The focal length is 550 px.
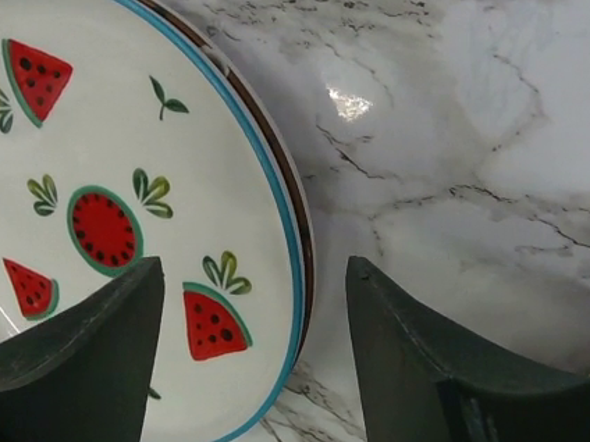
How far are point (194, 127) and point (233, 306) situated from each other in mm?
71

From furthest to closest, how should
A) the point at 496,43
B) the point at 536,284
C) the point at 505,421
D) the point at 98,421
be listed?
the point at 536,284 > the point at 496,43 > the point at 98,421 > the point at 505,421

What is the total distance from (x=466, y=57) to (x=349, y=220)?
0.067 metres

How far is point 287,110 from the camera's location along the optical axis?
0.189 m

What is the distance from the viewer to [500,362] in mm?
77

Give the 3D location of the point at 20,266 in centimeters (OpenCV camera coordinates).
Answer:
(-13.3, 2.2, 26.0)

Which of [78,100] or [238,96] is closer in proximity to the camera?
[238,96]

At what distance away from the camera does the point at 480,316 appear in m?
0.188

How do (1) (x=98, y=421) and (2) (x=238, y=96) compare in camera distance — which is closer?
(1) (x=98, y=421)

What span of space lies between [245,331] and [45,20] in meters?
0.138

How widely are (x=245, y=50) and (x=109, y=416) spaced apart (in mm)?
130

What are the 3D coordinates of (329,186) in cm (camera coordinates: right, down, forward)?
(1.2, -1.2, 19.4)

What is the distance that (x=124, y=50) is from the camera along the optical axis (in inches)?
7.30

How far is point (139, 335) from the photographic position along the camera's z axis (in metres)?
0.124

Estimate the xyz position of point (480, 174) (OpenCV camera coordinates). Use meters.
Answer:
(0.057, -0.015, 0.170)

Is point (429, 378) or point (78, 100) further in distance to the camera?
point (78, 100)

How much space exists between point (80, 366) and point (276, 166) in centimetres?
9.4

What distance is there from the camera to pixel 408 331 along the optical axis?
0.302 feet

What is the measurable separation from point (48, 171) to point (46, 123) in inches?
0.87

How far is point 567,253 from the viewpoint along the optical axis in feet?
0.552

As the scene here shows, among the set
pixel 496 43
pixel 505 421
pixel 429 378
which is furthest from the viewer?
pixel 496 43

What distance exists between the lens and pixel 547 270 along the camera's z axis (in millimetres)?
173

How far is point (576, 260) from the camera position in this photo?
168 millimetres
